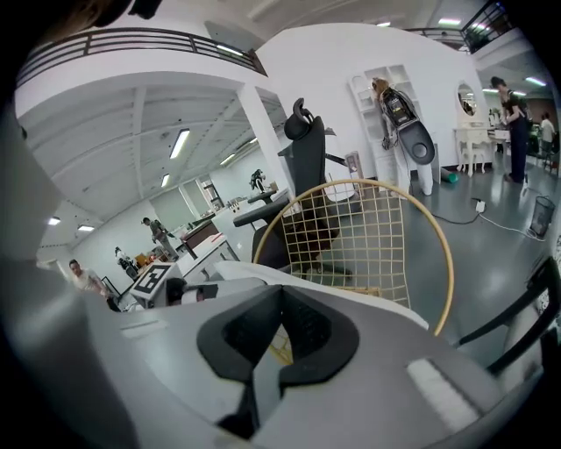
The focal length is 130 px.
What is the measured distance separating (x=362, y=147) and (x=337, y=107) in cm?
82.5

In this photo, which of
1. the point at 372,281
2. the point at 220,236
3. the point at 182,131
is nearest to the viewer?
the point at 372,281

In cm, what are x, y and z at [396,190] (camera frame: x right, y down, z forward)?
(28.4, -7.7, 26.5)

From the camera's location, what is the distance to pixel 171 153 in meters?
2.29

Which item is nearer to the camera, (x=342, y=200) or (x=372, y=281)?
(x=372, y=281)

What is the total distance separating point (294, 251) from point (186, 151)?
446.4 centimetres

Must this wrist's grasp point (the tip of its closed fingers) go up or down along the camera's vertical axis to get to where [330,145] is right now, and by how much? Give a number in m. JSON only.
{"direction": "up", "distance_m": 0.870}

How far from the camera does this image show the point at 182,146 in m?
2.79

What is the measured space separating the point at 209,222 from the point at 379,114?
378.0cm

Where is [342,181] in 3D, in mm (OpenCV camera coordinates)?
(182, -121, 373)

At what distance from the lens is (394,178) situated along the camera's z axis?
4.920ft

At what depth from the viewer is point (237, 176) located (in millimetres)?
5485

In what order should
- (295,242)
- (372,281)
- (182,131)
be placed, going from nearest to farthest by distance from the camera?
(372,281) < (295,242) < (182,131)

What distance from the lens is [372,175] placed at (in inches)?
80.76

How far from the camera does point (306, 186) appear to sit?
2.473ft

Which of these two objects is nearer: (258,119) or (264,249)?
(264,249)

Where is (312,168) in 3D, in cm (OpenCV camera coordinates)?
(15.2, -26.7, 63.4)

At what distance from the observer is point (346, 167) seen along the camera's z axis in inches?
53.37

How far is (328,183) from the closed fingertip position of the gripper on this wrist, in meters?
0.37

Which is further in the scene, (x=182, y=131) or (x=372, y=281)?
(x=182, y=131)

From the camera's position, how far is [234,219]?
1.628 ft

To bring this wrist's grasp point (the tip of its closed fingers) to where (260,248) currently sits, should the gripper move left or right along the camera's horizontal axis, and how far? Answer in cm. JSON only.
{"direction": "left", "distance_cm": 6.9}

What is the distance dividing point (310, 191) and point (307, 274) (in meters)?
0.30

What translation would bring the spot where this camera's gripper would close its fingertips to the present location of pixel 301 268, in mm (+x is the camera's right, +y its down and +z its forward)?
(78, 124, 373)

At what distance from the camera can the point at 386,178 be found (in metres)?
1.56

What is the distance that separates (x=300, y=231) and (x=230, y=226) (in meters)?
3.67

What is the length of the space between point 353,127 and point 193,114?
299.2cm
